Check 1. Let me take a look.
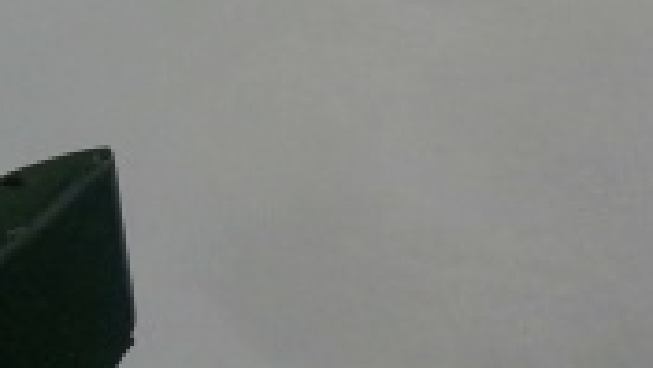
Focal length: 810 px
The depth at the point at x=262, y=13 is 224 millimeters.
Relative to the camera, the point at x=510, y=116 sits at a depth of 192 millimeters.
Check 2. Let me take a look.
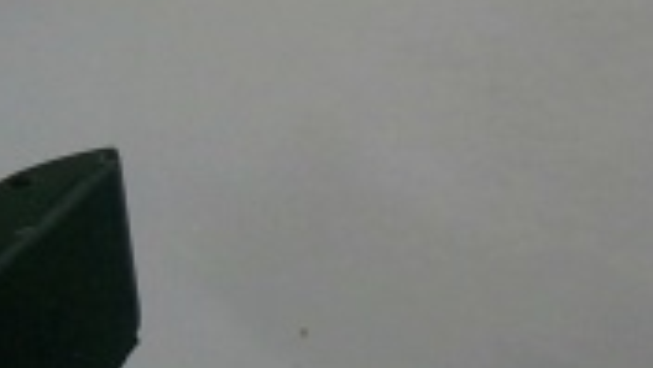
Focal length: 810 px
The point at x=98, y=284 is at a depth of 85 millimeters.
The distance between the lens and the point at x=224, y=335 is 178 millimeters.
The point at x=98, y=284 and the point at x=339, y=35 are 134 millimeters apart.
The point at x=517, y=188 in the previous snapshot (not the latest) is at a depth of 182 millimeters.
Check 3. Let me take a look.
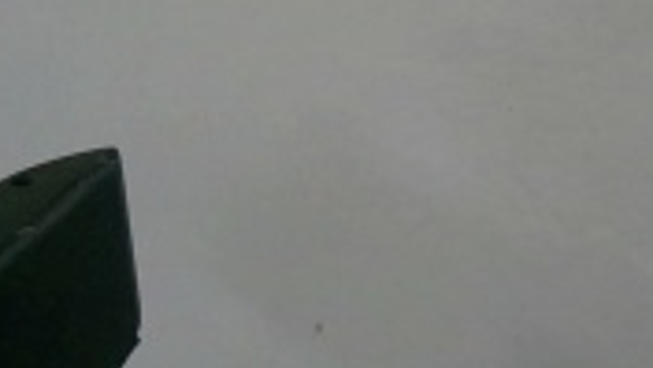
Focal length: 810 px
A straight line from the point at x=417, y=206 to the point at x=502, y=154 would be 23 millimeters long.
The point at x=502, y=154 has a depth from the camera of 178 millimeters.
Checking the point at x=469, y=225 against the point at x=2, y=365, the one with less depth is the point at x=2, y=365.
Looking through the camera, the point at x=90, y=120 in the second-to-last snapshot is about 213 millimeters away.
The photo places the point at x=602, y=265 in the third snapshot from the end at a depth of 169 millimeters.
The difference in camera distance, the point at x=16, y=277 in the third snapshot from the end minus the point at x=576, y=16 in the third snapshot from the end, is -127 millimeters.
